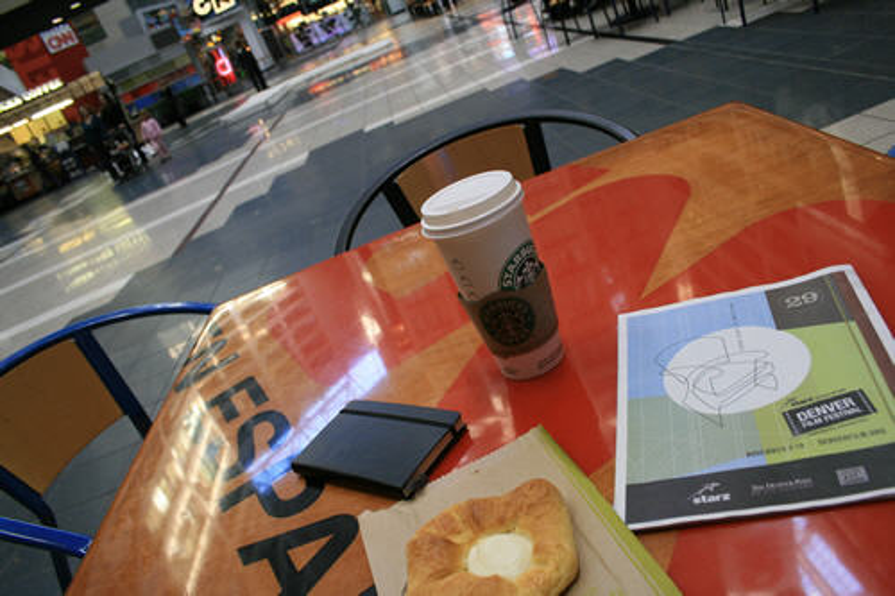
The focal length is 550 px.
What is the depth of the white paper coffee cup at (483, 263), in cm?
54.7
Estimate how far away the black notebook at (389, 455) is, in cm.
60.1
